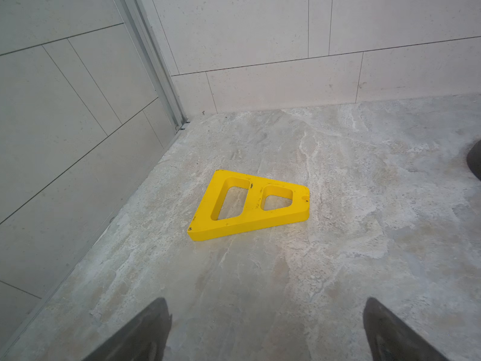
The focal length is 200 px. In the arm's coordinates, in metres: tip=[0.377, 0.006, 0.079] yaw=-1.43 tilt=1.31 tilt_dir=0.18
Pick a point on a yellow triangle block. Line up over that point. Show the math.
Yellow triangle block: at (249, 205)
Spot straight below the gripper: (281, 345)
Error right in the picture ≈ -0.027 m
Error up in the picture ≈ 0.113 m
Picture right, in the arm's axes = (cos(yaw), sin(yaw)) = (cos(-1.43), sin(-1.43)) = (0.140, -0.990)
Picture up, in the arm's axes = (-sin(yaw), cos(yaw)) = (0.990, 0.140)
Move = error right * picture right + error up * picture up = -0.027 * (0.140, -0.990) + 0.113 * (0.990, 0.140) = (0.108, 0.043) m
New position = tip + move = (0.377, 0.006) + (0.108, 0.043) = (0.485, 0.049) m
Length of the move = sqrt(0.108^2 + 0.043^2) = 0.116 m
Already lined up (within 0.02 m)? 0.116 >= 0.02, so no
